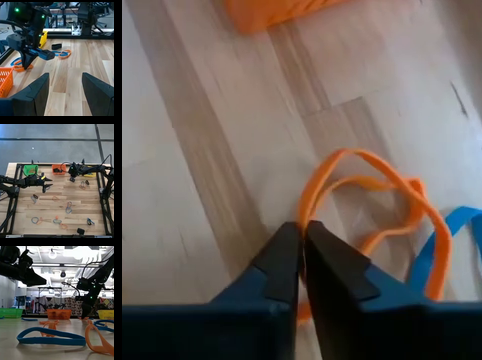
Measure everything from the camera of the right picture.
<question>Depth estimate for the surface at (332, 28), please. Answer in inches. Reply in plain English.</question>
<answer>Seen from the camera, the surface at (332, 28) lies at a depth of 5.0 in.</answer>
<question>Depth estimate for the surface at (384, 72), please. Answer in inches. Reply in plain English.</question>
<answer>Seen from the camera, the surface at (384, 72) lies at a depth of 5.1 in.</answer>
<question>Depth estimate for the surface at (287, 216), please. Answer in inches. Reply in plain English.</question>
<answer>Seen from the camera, the surface at (287, 216) lies at a depth of 4.5 in.</answer>
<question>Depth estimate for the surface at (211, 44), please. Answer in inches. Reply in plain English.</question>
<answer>Seen from the camera, the surface at (211, 44) lies at a depth of 4.5 in.</answer>
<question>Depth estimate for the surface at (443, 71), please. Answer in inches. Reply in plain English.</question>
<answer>Seen from the camera, the surface at (443, 71) lies at a depth of 5.4 in.</answer>
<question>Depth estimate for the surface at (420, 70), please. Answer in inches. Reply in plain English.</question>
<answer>Seen from the camera, the surface at (420, 70) lies at a depth of 5.3 in.</answer>
